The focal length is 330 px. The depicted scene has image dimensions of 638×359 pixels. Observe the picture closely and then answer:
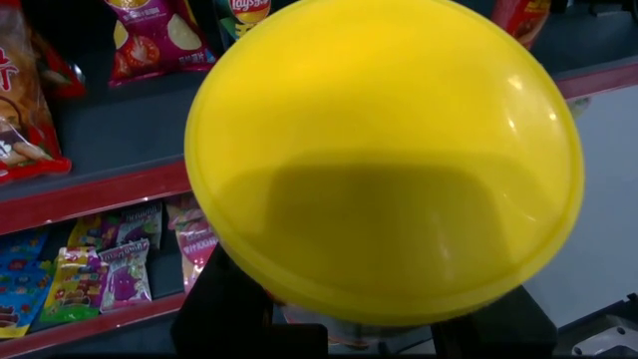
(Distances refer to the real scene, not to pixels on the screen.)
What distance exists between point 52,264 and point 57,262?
0.016 meters

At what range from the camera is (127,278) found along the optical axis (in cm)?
69.3

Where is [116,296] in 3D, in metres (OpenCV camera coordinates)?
(-0.437, 0.239, 0.678)

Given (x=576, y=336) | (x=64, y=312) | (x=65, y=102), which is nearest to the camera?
(x=576, y=336)

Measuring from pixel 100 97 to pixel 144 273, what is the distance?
400 millimetres

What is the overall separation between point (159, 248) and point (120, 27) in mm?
484

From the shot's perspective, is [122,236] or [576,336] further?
[122,236]

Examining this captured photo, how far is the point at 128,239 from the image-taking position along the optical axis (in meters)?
0.750

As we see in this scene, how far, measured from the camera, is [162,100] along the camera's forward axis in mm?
463

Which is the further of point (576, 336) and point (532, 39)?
point (532, 39)

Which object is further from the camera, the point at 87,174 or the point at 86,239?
the point at 86,239

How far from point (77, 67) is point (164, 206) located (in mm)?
417

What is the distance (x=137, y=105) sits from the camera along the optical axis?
458mm

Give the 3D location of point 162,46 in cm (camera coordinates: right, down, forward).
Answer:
(-22.7, -19.6, 45.7)

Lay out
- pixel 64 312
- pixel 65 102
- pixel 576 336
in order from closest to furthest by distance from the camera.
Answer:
pixel 576 336, pixel 65 102, pixel 64 312

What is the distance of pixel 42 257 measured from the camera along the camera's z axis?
0.736m

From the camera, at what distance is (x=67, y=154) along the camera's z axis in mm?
397

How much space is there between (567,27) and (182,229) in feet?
2.861

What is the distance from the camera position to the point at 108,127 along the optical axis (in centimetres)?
42.9

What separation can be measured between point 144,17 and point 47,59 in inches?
6.12

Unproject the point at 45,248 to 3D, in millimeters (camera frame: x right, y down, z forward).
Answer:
(-647, 151, 745)

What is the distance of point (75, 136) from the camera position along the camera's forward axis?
16.47 inches

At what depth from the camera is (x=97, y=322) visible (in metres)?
0.675
